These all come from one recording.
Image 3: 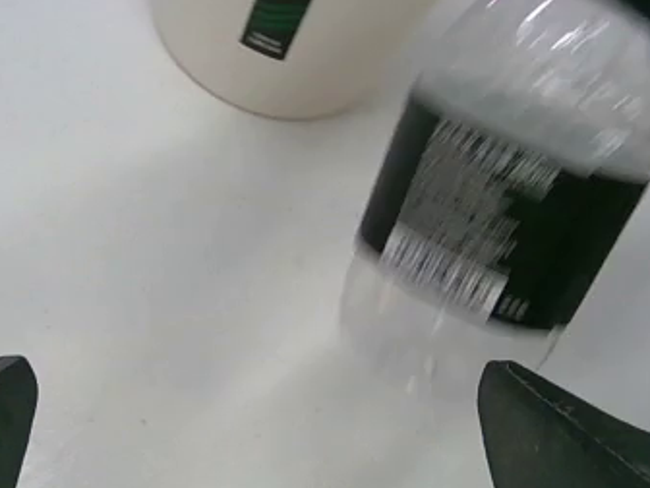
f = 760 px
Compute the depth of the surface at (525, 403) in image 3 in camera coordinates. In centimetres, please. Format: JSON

{"value_cm": 12.3}

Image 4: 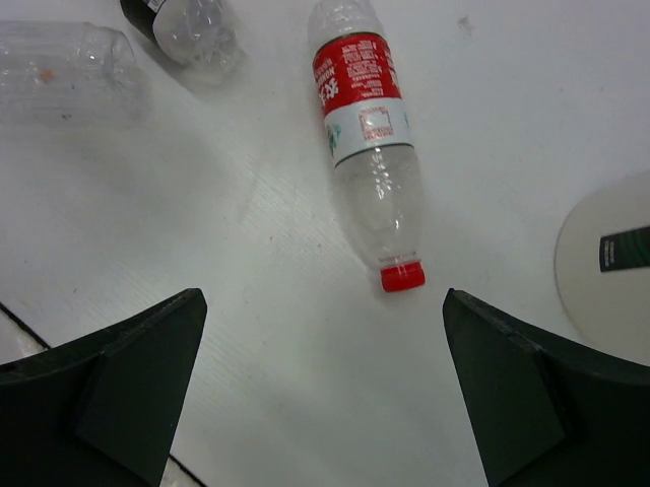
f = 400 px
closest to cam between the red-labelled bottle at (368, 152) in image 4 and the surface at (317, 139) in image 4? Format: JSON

{"value": "red-labelled bottle at (368, 152) in image 4"}

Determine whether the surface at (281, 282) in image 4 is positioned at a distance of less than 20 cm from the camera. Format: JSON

{"value": false}

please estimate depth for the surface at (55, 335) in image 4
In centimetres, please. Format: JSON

{"value_cm": 30.0}

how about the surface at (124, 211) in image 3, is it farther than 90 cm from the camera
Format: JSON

{"value": false}

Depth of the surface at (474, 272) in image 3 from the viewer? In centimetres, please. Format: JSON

{"value_cm": 18.5}

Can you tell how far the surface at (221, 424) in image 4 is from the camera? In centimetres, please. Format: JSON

{"value_cm": 30.3}

